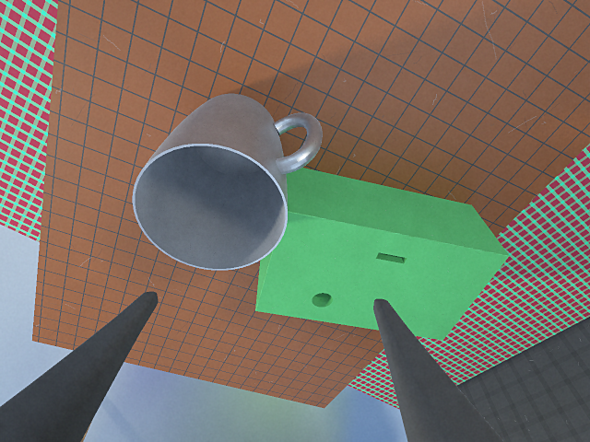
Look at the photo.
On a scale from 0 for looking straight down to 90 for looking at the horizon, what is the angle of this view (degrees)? ~36 deg.
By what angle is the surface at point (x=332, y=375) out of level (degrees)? ~0 deg.
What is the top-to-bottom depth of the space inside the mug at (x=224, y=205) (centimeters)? ~11 centimetres.
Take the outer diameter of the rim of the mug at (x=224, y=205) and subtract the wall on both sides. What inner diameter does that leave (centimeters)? ~9 centimetres.
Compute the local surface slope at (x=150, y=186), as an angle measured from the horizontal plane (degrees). ~88 deg.
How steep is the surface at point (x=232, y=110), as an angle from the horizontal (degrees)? ~85 deg.
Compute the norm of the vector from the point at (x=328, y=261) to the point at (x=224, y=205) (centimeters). ~9 centimetres.
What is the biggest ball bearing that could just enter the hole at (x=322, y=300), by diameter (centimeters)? ~2 centimetres.
